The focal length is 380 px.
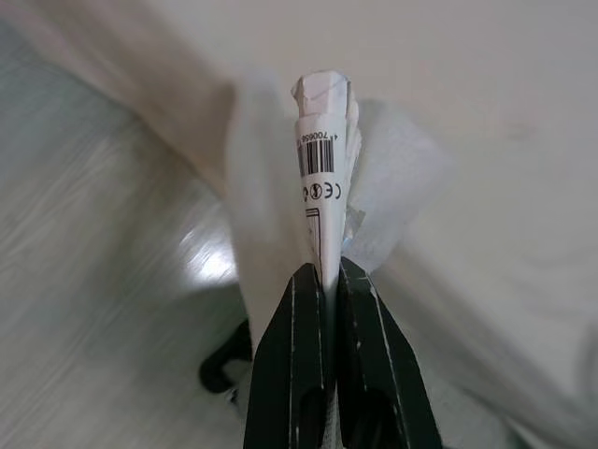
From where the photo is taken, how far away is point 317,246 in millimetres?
93

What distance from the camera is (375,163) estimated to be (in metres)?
0.143

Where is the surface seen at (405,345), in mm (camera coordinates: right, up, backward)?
(20, -24, -73)

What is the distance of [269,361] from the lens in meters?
0.071

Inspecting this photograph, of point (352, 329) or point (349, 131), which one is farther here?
point (349, 131)

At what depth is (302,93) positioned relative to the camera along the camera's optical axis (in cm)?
10.4

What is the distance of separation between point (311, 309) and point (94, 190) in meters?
0.636

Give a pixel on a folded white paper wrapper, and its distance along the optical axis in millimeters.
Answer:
[323, 159], 95 millimeters

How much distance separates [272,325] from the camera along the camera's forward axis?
7.8 centimetres

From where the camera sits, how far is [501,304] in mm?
253

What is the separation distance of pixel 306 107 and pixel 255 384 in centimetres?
6.9

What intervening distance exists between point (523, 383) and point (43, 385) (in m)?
0.639

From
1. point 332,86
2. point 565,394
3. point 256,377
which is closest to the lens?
point 256,377

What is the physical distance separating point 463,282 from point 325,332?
0.188m

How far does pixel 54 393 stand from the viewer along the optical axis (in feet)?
1.893

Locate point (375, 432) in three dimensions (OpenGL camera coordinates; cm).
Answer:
(1.3, -3.8, -7.0)

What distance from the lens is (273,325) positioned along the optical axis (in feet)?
0.256
